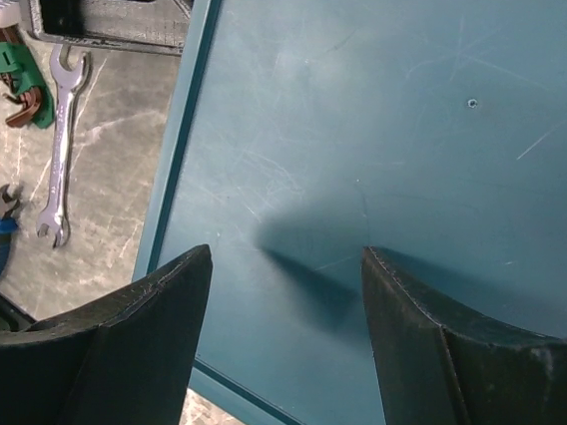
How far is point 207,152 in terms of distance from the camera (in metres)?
0.171

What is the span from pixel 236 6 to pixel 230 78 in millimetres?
28

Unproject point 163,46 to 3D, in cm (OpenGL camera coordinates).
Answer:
(-5.6, 7.8, -18.4)

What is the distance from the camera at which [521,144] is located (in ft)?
0.405

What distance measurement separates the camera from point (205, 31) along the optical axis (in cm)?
16.0

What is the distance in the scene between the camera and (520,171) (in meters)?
0.125

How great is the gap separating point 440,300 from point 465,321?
0.55 inches

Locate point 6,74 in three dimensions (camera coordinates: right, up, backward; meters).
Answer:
(-0.285, 0.143, -0.409)

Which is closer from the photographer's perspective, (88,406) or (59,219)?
(88,406)

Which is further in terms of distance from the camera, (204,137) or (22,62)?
(22,62)

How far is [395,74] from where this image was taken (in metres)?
0.135

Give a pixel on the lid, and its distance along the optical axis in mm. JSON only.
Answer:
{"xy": [390, 119], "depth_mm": 138}

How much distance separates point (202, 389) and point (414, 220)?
12.8cm

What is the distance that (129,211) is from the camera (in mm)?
407

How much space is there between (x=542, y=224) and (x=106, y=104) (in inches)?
15.43

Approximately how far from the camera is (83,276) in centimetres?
45.3

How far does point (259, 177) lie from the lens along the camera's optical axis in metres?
0.163

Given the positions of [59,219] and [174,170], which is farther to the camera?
[59,219]
